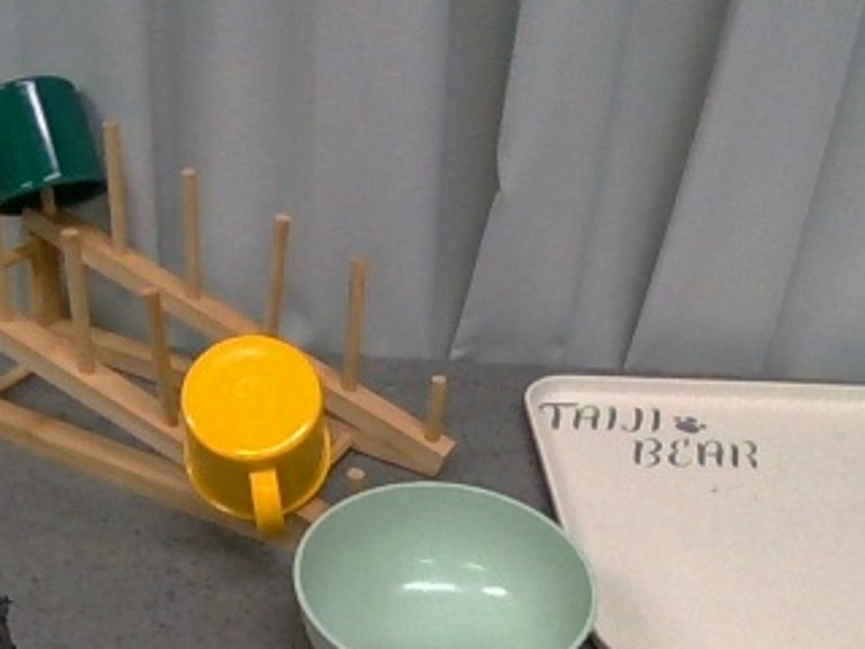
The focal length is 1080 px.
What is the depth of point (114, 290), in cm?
74.0
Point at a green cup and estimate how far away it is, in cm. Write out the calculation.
Pixel: (31, 123)
Edge pixels: (6, 81), (30, 203)
Apparent span = √((30 - 6)² + (203 - 81)²) = 124 px
Real span ≈ 7.5 cm
Distance from the camera = focal length × real span / apparent span = 1080 × 7.5 / 124 = 65.3 cm
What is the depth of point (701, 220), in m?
0.704
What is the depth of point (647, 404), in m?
0.746
